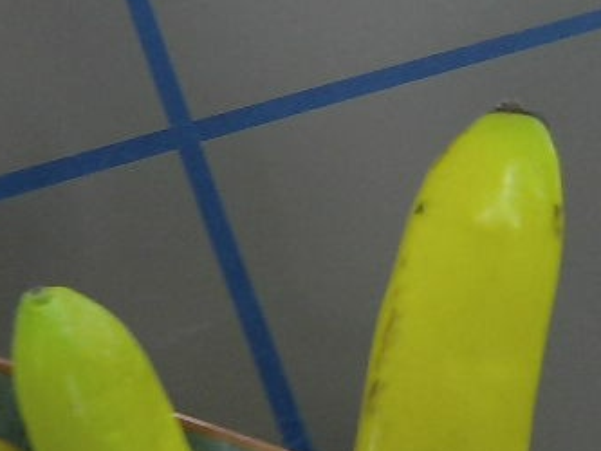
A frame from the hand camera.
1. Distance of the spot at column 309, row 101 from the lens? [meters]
Maybe 0.384 m.
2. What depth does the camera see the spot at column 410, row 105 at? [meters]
Looks like 0.390 m.
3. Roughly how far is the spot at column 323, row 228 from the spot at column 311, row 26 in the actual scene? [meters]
It comes to 0.099 m.
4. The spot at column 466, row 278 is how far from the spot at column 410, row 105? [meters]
I get 0.242 m.
